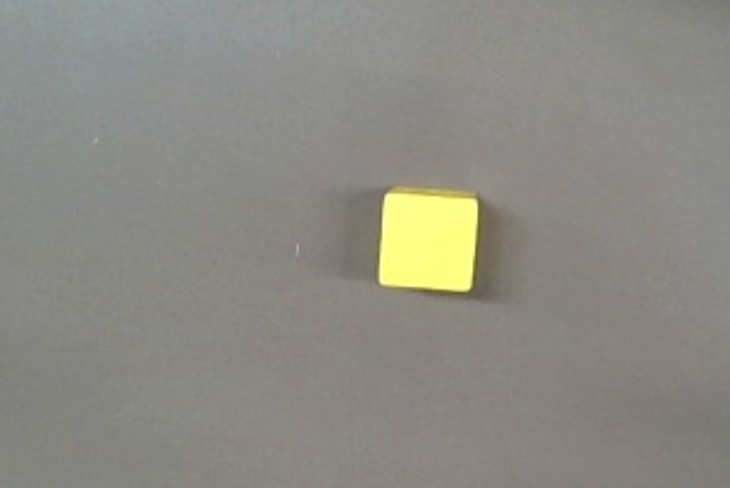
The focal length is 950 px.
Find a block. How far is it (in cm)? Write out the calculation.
Pixel: (429, 241)
Edge pixels: (425, 291), (433, 188)
Size in pixels = √((433 − 425)² + (291 − 188)²) = 103 px
Actual size ≈ 5.4 cm
Distance = focal length × actual size / size in pixels = 950 × 5.4 / 103 = 49.8 cm
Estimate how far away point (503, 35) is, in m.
0.527
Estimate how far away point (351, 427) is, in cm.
57.0
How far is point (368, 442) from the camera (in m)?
0.571
